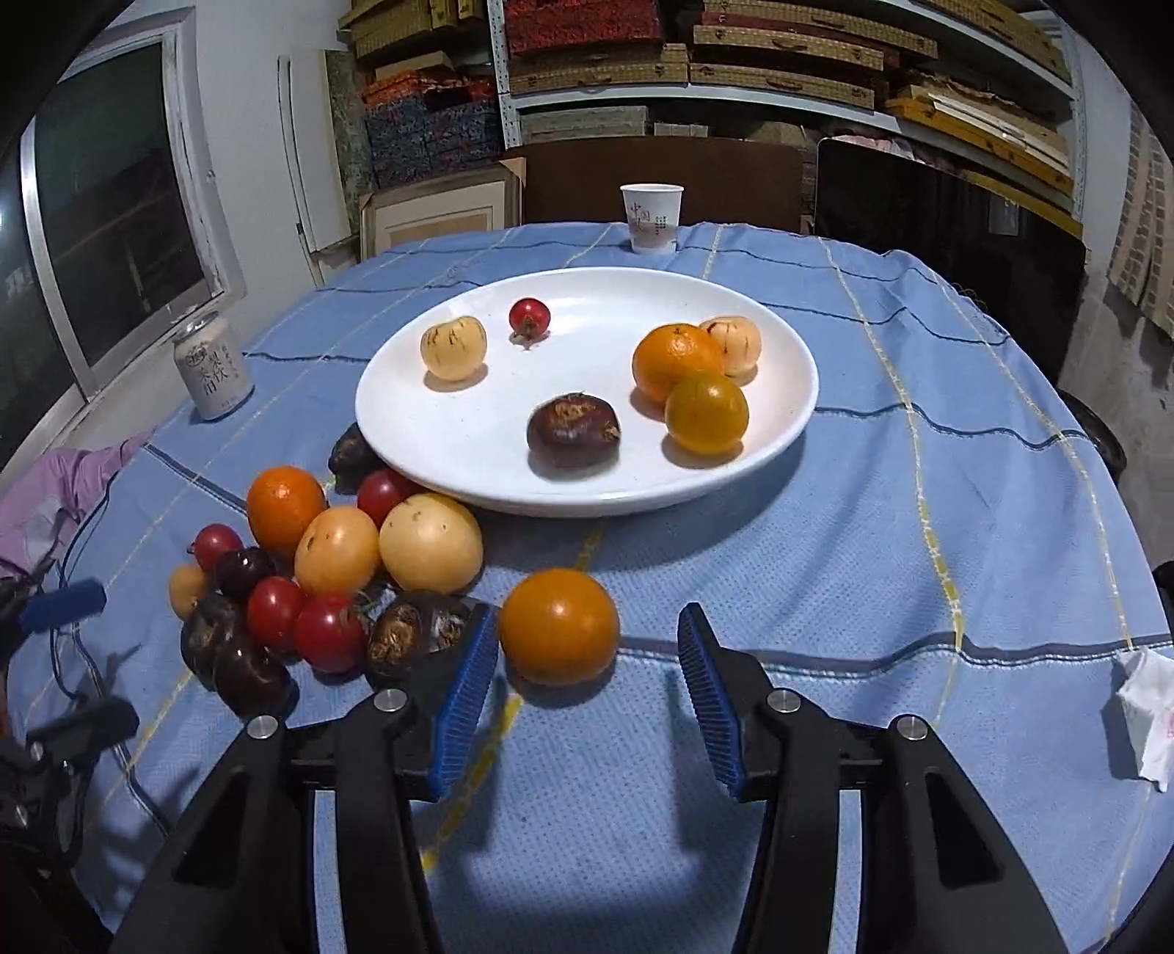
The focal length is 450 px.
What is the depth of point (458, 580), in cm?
16.2
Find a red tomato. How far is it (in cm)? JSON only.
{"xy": [275, 604], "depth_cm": 14.0}
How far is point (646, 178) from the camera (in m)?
1.048
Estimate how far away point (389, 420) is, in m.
0.219
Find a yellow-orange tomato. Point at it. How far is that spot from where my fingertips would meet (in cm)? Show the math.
Where the fingertips would meet: pixel (593, 624), depth: about 12.9 cm
Yellow-orange tomato: pixel (706, 412), depth: about 18.6 cm
Forward = object depth - fingertip depth = 18.6 - 12.9 = 5.7 cm
Right of the fingertips: about 4.9 cm
Down from the fingertips: about -7.4 cm
Total distance = sqrt(forward^2 + right^2 + down^2) = sqrt(5.7^2 + 4.9^2 + (-7.4)^2) = 10.5 cm
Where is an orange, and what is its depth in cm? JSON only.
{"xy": [670, 352], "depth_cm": 21.0}
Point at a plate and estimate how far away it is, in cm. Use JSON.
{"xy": [458, 439], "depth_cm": 22.7}
